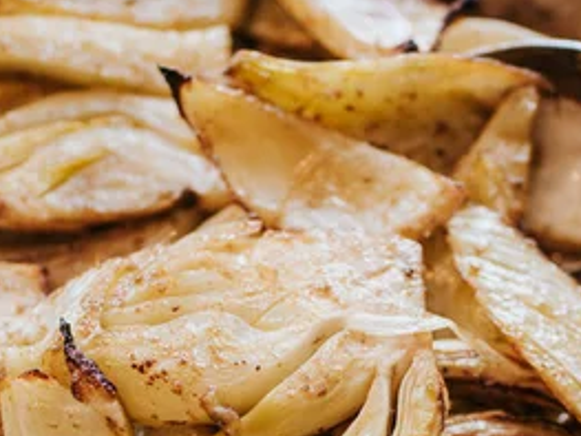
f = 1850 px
The roasted fennel wedge at (252,328) is how far from the camera? Use inches.
Answer:
15.8 inches
